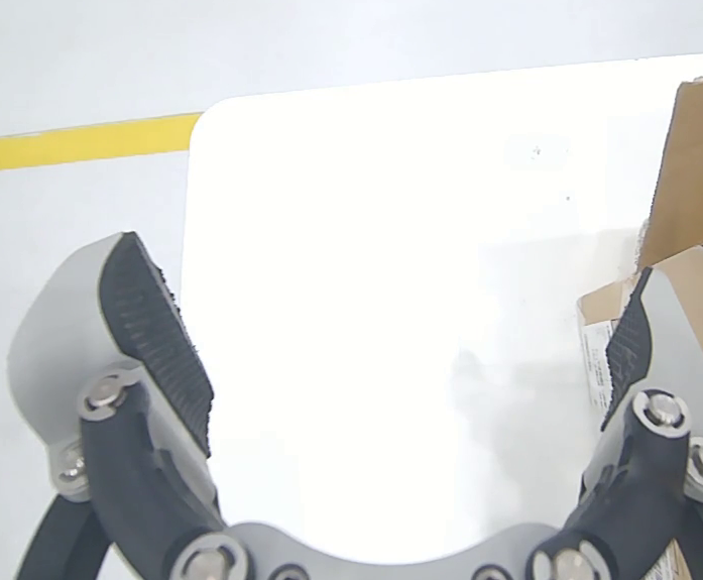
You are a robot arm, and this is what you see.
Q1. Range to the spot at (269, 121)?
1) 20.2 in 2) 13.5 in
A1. 1

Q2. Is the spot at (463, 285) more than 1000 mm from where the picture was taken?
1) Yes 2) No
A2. 2

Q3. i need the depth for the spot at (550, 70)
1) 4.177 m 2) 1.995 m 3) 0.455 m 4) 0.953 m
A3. 3

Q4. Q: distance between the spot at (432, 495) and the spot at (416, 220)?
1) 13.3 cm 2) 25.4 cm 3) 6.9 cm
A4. 2

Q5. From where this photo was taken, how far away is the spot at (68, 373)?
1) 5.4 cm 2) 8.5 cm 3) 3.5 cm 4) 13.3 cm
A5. 2

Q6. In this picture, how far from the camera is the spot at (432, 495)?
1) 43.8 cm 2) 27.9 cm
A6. 1

